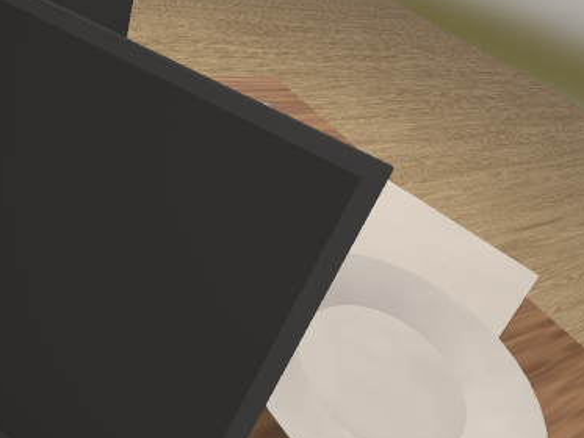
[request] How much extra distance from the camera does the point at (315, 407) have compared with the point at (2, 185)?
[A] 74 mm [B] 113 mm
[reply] [B]
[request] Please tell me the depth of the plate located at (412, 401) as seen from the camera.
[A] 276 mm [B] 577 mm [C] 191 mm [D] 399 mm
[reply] [D]
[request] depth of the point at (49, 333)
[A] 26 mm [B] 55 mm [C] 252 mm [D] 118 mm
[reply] [C]
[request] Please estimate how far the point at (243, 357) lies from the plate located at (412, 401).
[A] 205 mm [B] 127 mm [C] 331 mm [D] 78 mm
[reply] [A]
